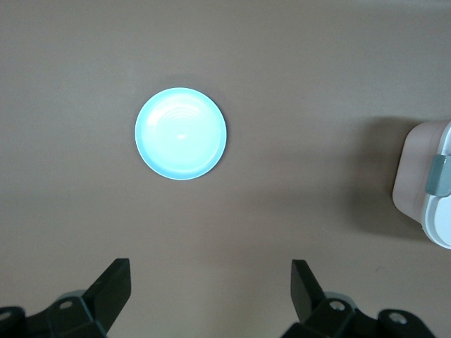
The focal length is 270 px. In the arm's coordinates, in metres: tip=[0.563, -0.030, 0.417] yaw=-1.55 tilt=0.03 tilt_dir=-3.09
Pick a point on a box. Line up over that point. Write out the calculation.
Box: at (425, 186)
Spot straight below the gripper: (222, 177)
Offset right in the picture ~ 0.331 m
Offset up in the picture ~ -0.002 m
Picture right, in the arm's axes = (cos(yaw), sin(yaw)) = (cos(-1.55), sin(-1.55)) = (0.021, -1.000)
Picture up, in the arm's axes = (-sin(yaw), cos(yaw)) = (1.000, 0.021)
Move = offset right * picture right + offset up * picture up = 0.331 * (0.021, -1.000) + (-0.002) * (1.000, 0.021) = (0.005, -0.331) m
Target = tip + move = (0.563, -0.030) + (0.005, -0.331) = (0.568, -0.361) m
Length of the move = sqrt(0.005**2 + (-0.331)**2) = 0.331 m
Lined up already (within 0.02 m)? 0.331 >= 0.02, so no
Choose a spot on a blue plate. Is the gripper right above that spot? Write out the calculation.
Blue plate: at (182, 134)
Spot straight below the gripper: (222, 177)
Offset right in the picture ~ -0.082 m
Offset up in the picture ~ 0.092 m
Picture right, in the arm's axes = (cos(yaw), sin(yaw)) = (cos(-1.55), sin(-1.55)) = (0.021, -1.000)
Picture up, in the arm's axes = (-sin(yaw), cos(yaw)) = (1.000, 0.021)
Move = offset right * picture right + offset up * picture up = -0.082 * (0.021, -1.000) + 0.092 * (1.000, 0.021) = (0.090, 0.084) m
Target = tip + move = (0.563, -0.030) + (0.090, 0.084) = (0.653, 0.054) m
Length of the move = sqrt(0.090**2 + 0.084**2) = 0.123 m
Lined up (within 0.02 m)? 0.123 >= 0.02, so no
